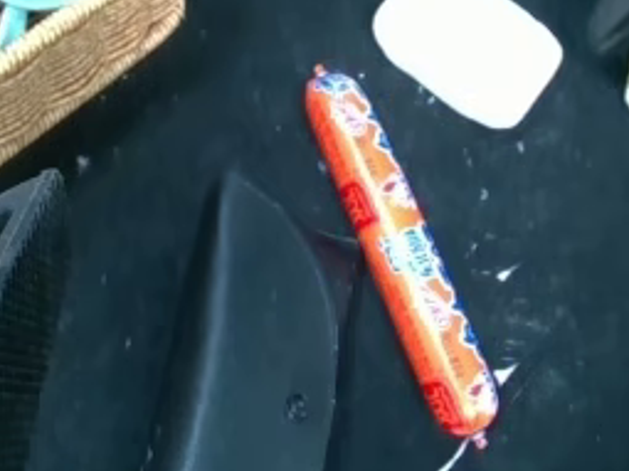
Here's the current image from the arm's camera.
does the camera sit more than 80 cm from the point at (188, 139)
Yes or no? No.
I'd like the distance from the camera to the point at (543, 346). 35.2 cm.
From where this photo was taken, how far away is the point at (331, 178)? 35.9 cm.
Can you tell me which is farther away, the point at (462, 380) or the point at (302, 107)? The point at (302, 107).
Camera-to-point at (324, 1) range? 39.1 cm.
